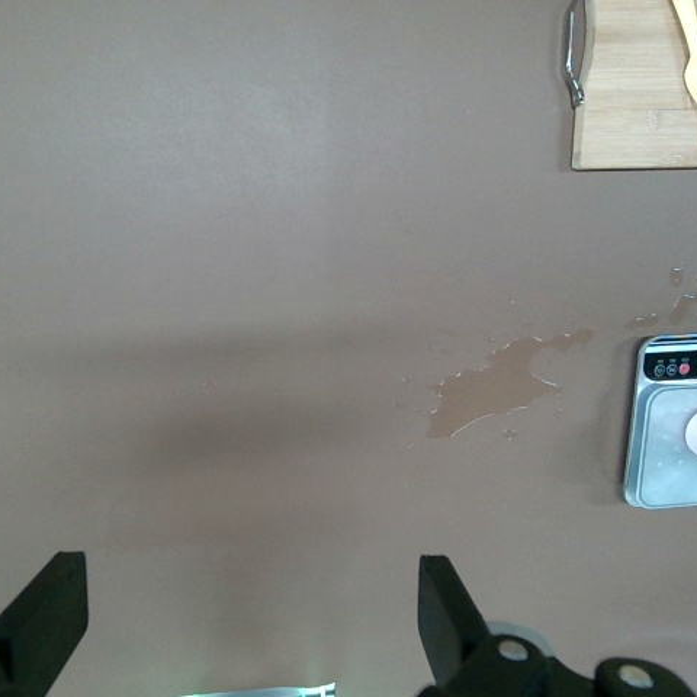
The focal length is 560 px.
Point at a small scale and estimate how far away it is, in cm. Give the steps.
Position in the image: (694, 376)
Opposite edges: (686, 334), (686, 506)
Span in pixels = 506 - 334 = 172 px
Real span: about 19.8 cm
Depth = focal length * real span / span in pixels = 560 * 19.8 / 172 = 64.5 cm
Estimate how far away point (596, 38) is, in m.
0.539
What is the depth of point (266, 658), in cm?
67.2
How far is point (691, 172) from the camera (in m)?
0.586
